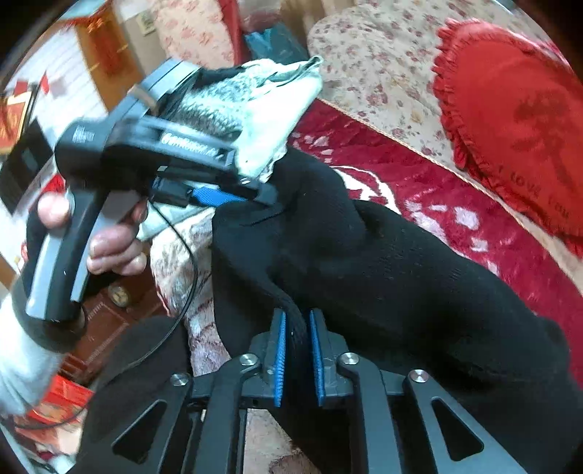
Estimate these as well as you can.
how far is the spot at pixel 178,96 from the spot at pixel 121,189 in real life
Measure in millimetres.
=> ~89 mm
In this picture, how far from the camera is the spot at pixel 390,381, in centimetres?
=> ~6.5 cm
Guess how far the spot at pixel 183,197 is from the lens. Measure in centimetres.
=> ~18.6 cm
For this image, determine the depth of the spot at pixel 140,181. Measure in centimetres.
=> ~11.6 cm
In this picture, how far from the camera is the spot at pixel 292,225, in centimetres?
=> ~16.0 cm
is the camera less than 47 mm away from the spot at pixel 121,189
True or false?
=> false
